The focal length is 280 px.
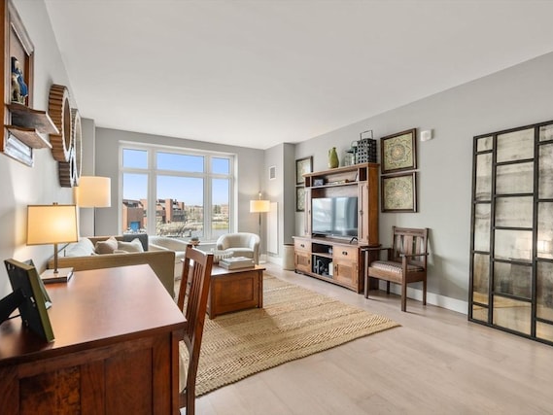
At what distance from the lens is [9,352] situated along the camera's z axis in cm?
76

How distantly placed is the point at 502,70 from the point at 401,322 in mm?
2809

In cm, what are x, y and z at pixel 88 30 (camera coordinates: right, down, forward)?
(-153, -145, 228)

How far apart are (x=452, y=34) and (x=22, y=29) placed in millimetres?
2913

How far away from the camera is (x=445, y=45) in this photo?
2496mm

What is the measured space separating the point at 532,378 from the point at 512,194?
162 centimetres

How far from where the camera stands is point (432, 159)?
3589mm

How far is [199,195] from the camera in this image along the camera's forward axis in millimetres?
6140

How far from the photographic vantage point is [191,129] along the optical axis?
5.11 meters

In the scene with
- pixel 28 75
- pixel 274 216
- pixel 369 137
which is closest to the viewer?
pixel 28 75

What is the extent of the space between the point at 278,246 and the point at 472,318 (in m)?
3.74

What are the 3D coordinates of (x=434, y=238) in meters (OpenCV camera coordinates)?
(1.96, 0.38, 3.54)

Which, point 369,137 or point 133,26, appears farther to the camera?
point 369,137

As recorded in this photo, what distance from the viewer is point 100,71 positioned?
294cm

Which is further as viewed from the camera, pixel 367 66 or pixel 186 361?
pixel 367 66

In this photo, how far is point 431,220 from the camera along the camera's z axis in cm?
359

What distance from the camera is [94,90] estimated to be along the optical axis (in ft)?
11.2

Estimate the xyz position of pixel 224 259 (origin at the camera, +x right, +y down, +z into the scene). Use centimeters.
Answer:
(-64, 64, 342)

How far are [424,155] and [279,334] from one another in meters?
2.83

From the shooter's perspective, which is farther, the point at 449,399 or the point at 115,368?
the point at 449,399

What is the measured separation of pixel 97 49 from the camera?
2.53m

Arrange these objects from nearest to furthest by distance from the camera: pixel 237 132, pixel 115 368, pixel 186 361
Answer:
pixel 115 368 → pixel 186 361 → pixel 237 132

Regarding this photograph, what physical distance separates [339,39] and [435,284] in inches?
117
